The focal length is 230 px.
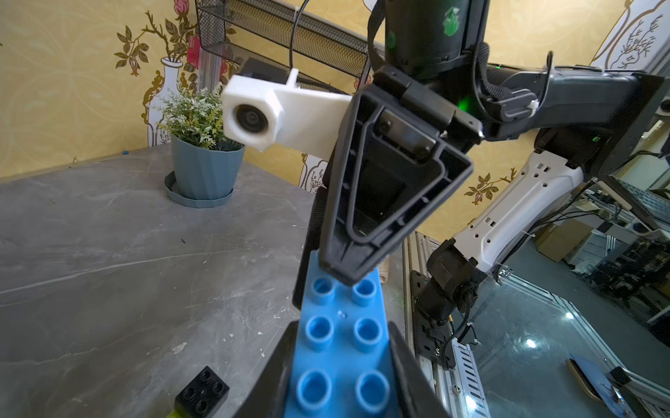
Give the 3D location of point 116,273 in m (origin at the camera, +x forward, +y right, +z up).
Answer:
(0.322, -0.304, -0.092)

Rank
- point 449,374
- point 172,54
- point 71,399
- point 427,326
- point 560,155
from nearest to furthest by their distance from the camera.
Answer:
point 71,399 → point 560,155 → point 449,374 → point 427,326 → point 172,54

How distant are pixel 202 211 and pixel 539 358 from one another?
2.484ft

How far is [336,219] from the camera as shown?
3.51 inches

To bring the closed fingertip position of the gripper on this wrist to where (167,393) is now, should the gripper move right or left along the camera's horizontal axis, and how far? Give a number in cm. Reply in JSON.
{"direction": "left", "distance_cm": 17.7}

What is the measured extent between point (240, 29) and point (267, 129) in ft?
2.393

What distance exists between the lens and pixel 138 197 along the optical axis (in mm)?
451

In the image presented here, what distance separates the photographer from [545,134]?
361 mm

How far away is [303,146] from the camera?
0.456 feet

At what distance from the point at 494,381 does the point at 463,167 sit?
474mm

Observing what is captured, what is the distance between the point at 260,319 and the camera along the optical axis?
34.2 centimetres

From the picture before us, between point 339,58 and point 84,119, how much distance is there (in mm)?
580

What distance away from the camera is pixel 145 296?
312mm

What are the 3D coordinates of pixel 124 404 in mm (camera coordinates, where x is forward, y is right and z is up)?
(226, -206, -183)

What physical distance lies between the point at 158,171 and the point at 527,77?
66.6cm

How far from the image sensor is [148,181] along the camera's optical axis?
0.501 m

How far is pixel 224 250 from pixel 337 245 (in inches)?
15.73

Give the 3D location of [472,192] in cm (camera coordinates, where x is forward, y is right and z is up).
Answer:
(69.0, 40.1, 2.8)

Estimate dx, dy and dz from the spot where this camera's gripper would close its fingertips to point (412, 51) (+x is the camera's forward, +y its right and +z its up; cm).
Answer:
(5.1, 4.8, 14.0)

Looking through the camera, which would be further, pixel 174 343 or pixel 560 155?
pixel 560 155

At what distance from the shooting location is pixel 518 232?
364mm

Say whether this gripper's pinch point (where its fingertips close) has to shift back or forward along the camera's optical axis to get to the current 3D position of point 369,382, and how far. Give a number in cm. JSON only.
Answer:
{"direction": "back", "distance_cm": 2.9}

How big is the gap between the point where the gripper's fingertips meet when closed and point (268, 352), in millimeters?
269

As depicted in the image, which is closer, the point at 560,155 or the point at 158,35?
the point at 560,155

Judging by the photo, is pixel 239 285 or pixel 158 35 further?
pixel 158 35

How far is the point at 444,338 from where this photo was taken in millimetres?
423

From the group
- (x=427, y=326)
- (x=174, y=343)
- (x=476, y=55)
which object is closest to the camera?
(x=476, y=55)
